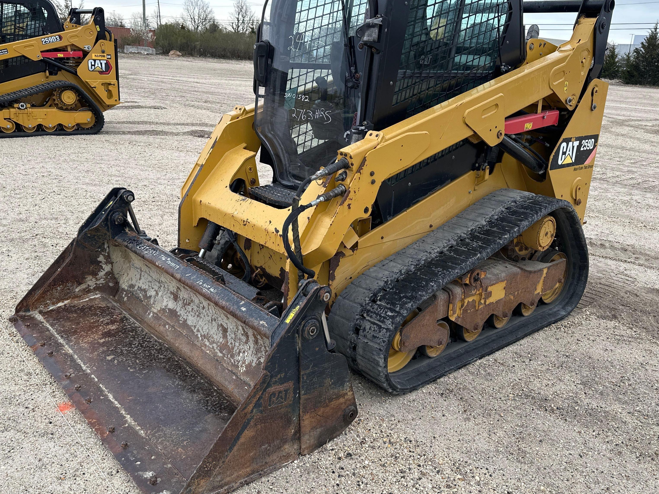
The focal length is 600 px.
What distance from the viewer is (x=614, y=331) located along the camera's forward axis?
430 centimetres

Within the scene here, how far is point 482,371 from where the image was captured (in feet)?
12.0

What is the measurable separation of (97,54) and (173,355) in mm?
9128

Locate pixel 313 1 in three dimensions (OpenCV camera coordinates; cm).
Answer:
(-10, -147, 354)

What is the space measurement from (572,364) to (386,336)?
59.8 inches

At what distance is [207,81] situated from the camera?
22.3 m

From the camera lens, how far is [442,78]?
3.51 metres

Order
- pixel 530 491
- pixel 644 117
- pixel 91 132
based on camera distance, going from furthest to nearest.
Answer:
pixel 644 117
pixel 91 132
pixel 530 491

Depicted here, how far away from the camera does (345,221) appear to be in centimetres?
302

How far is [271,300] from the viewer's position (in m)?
3.77

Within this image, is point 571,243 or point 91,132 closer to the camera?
point 571,243

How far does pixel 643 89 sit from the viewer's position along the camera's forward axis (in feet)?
99.7

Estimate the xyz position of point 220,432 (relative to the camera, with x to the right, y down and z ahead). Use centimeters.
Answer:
(-47, 81, 263)

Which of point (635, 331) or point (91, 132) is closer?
point (635, 331)

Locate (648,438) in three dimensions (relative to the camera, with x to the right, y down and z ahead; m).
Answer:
(1.65, 0.99, 3.12)

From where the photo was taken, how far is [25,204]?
6592mm

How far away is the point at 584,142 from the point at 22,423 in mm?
4087

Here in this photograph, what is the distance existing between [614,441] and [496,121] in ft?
6.21

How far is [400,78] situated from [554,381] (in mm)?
2013

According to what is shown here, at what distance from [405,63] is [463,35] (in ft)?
1.73

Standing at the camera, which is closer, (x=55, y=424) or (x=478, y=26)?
(x=55, y=424)

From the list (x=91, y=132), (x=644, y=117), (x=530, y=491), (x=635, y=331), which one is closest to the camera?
(x=530, y=491)

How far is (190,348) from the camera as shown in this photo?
3.40 meters
